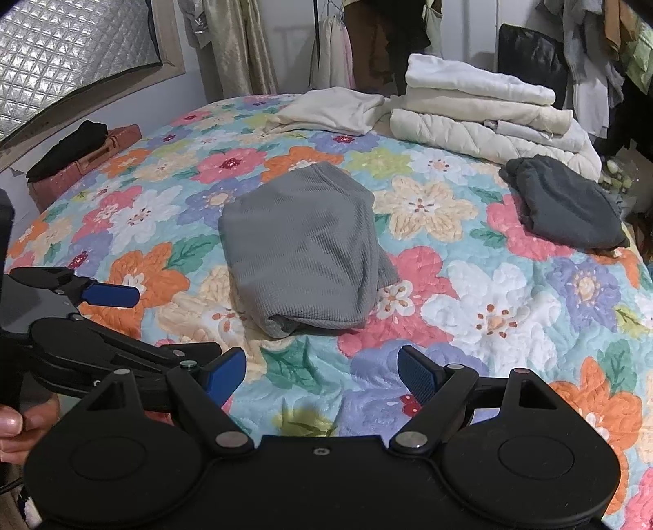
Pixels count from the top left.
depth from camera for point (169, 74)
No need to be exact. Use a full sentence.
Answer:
From where the picture was taken, point (169, 74) is about 115 cm away.
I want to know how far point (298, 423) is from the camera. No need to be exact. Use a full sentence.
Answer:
Looking through the camera, point (298, 423) is about 23 cm away.
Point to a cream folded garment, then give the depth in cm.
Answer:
(335, 108), 68 cm
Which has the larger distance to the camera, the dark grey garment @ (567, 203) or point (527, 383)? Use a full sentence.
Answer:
Of the dark grey garment @ (567, 203) and point (527, 383), the camera is farther from the dark grey garment @ (567, 203).
